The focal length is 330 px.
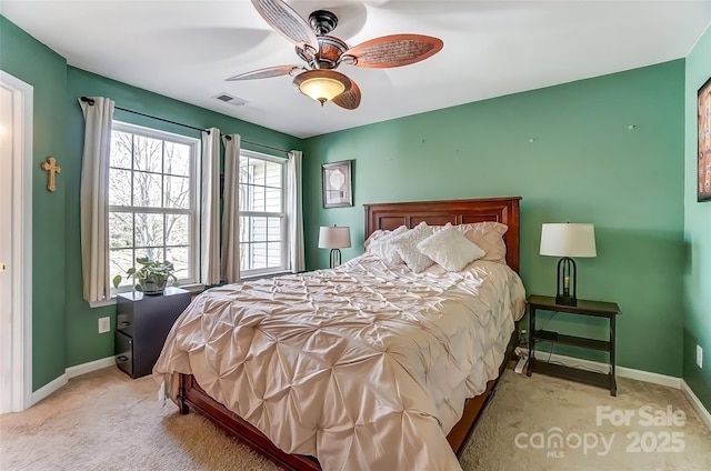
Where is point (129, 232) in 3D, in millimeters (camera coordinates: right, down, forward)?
(-2187, -27, 3225)

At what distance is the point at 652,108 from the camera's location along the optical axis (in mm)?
2695

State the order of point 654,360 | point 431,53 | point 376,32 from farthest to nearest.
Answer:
point 654,360, point 376,32, point 431,53

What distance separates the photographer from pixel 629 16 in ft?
6.82

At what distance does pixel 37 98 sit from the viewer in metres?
2.38

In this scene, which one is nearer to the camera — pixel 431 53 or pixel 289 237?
pixel 431 53

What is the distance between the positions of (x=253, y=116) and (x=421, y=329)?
11.4 ft

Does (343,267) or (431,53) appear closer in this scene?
(431,53)

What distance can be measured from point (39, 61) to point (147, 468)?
2.81 m

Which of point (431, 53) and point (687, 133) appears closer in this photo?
point (431, 53)

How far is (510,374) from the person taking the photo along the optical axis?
2.82 metres

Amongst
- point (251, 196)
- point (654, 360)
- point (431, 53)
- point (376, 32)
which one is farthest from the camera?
point (251, 196)

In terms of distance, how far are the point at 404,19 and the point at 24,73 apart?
8.49ft

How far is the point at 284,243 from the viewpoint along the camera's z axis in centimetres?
475

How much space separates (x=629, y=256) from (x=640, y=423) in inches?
51.8

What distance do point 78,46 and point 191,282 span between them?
2277 mm

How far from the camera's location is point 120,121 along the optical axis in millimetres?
3080

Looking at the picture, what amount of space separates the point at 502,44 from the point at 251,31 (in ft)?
5.83

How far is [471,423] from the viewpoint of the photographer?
6.01ft

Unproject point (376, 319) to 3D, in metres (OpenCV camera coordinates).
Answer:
(0.10, 0.41, 1.63)

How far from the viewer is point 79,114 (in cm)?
282

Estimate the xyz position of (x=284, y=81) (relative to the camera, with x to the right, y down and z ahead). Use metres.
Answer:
(-0.65, -1.42, 3.09)

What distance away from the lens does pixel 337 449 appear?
51.5 inches
